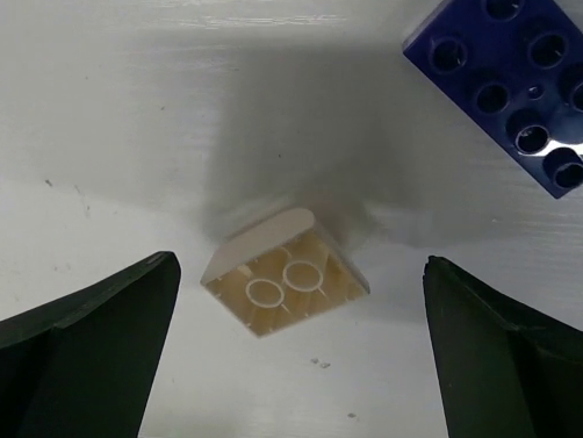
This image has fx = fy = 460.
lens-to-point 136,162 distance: 15.7 cm.
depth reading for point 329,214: 15.5 cm.
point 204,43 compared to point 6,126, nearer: Point 204,43.
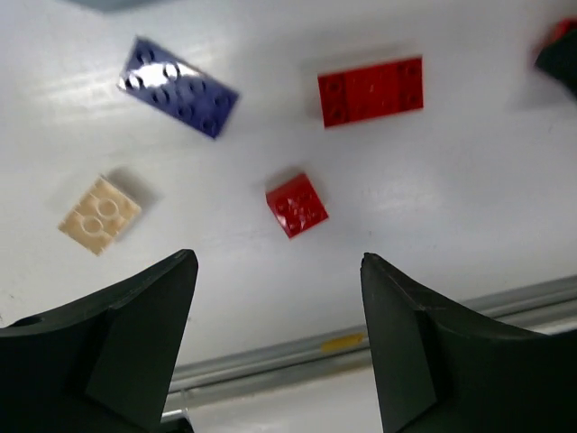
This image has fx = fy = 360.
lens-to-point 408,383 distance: 8.4 cm.
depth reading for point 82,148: 22.2 cm.
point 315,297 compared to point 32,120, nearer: Point 32,120.
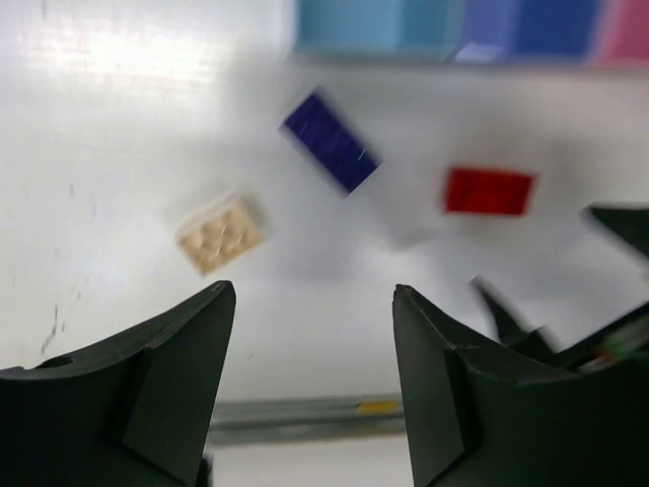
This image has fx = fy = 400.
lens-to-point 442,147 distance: 27.6 cm.
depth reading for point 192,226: 26.5 cm.
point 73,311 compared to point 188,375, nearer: Point 188,375.
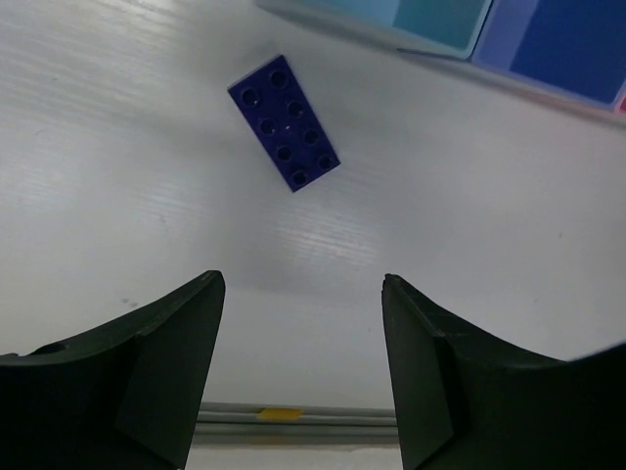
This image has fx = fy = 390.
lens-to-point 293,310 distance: 26.4 cm.
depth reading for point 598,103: 15.6 cm.
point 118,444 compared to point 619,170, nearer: Point 118,444.
